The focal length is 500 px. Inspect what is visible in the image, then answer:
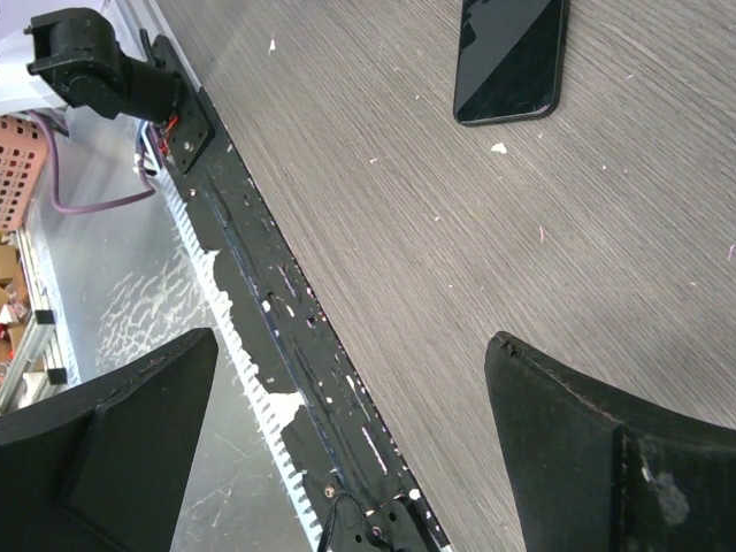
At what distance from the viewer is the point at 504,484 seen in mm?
314

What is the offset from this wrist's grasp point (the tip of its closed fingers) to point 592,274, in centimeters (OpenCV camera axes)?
(13.6, -2.1, 13.9)

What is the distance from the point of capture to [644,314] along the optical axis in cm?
27.0

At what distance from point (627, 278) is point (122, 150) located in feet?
2.185

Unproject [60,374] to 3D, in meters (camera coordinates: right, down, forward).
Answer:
(-0.482, 0.154, 0.761)

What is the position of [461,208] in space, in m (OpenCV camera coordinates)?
(0.064, -0.046, 0.345)

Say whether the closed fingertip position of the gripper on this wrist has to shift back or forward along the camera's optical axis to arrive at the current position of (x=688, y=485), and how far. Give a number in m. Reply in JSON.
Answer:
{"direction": "back", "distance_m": 0.089}

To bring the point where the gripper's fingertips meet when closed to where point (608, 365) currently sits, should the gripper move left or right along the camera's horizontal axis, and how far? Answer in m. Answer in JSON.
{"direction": "right", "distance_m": 0.142}

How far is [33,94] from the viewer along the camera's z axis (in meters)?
0.484

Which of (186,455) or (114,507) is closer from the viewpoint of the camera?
(114,507)

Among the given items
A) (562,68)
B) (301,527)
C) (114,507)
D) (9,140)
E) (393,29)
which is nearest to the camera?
(114,507)

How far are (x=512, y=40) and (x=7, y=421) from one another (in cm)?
33.5

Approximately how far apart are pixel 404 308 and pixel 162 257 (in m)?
0.360

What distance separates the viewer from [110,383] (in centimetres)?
9.8

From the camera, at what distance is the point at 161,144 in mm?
609

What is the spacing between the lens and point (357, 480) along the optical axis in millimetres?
387

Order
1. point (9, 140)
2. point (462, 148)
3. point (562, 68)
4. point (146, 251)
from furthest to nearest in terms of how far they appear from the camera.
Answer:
point (9, 140) → point (146, 251) → point (462, 148) → point (562, 68)

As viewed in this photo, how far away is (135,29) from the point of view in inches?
26.96

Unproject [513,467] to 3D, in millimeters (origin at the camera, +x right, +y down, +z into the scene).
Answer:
(37, 49, 126)

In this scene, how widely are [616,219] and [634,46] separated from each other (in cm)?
9.7

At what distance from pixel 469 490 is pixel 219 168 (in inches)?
15.80

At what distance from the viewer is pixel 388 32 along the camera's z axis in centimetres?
39.6

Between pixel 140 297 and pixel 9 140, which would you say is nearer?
pixel 140 297

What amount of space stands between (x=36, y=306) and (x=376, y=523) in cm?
80.5

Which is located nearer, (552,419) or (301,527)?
(552,419)

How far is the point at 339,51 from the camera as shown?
43.0cm

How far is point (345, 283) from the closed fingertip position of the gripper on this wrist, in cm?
26.1
